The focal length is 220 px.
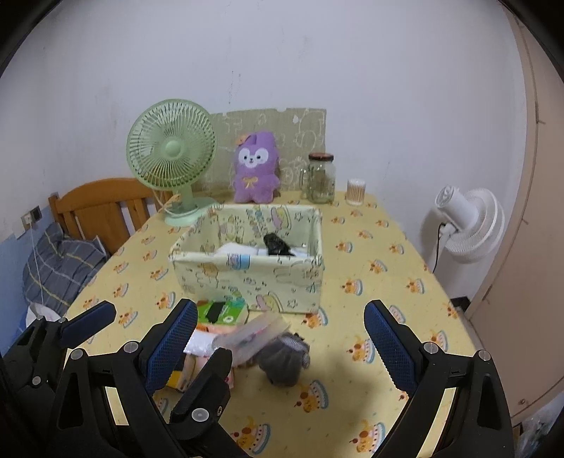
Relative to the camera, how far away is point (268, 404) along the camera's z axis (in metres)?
0.181

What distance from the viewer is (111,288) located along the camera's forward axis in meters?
0.324

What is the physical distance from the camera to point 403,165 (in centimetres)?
64.4

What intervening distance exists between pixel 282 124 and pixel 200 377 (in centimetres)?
68.0

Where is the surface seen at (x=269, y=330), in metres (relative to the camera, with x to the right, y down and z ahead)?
(-0.013, 0.099, 0.227)

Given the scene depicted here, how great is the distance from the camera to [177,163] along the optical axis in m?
0.415

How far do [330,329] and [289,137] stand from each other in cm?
57.6

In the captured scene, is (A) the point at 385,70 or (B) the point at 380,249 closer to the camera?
(B) the point at 380,249

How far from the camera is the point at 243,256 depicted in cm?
24.3

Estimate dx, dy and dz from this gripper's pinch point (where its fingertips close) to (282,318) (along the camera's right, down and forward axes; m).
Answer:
(0.001, 0.061, 0.133)

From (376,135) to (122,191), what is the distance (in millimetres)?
977

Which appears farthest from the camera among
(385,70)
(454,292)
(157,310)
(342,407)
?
(454,292)

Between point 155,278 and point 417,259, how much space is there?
51.3cm

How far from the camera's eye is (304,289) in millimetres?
260

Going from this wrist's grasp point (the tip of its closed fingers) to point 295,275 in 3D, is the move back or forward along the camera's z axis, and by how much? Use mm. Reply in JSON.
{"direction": "forward", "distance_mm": 119}

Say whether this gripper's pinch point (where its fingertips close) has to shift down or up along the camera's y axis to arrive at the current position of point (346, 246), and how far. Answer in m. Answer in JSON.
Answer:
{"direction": "up", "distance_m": 0.027}

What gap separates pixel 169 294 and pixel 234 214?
7.19 inches

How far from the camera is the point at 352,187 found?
0.590 meters

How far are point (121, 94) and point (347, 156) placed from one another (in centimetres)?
88.5

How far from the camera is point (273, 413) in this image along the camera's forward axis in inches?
6.76

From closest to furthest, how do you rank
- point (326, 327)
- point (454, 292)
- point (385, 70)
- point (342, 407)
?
1. point (342, 407)
2. point (326, 327)
3. point (385, 70)
4. point (454, 292)

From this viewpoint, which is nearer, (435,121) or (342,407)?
(342,407)

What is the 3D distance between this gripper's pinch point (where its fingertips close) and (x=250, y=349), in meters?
0.100

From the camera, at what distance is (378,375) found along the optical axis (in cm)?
19.8

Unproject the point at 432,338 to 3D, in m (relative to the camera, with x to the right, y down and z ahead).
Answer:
(0.211, 0.135, 0.225)

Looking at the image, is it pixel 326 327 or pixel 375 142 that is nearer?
pixel 326 327

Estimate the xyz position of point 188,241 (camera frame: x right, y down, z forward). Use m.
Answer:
(-0.134, 0.001, 0.296)
